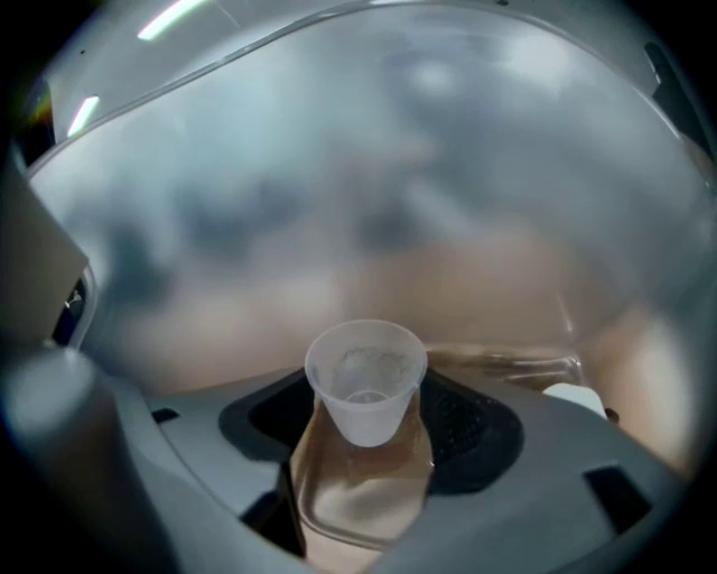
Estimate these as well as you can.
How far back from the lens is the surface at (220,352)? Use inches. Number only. 9
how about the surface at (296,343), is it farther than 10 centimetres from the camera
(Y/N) Y
